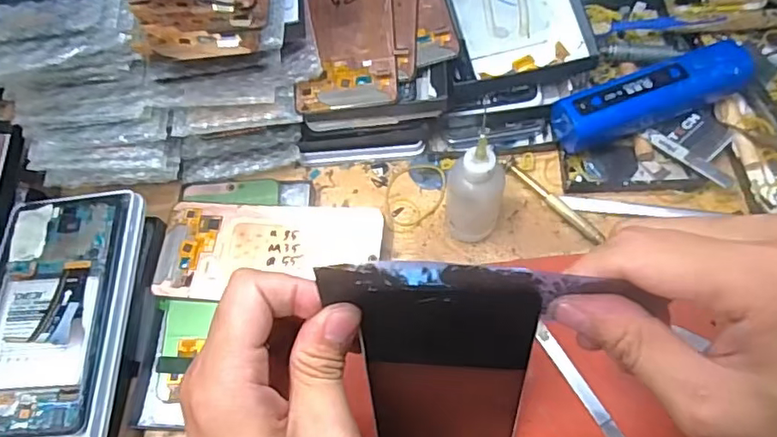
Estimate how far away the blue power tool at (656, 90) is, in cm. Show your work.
Edges: (553, 134), (759, 56)
True span across the line of sight ≈ 15.6 cm
Span in pixels = √((759 - 553)² + (134 - 56)²) = 220 px
Focal length ≈ 560 px
Depth = focal length × true span / span in pixels = 560 × 15.6 / 220 = 39.7 cm
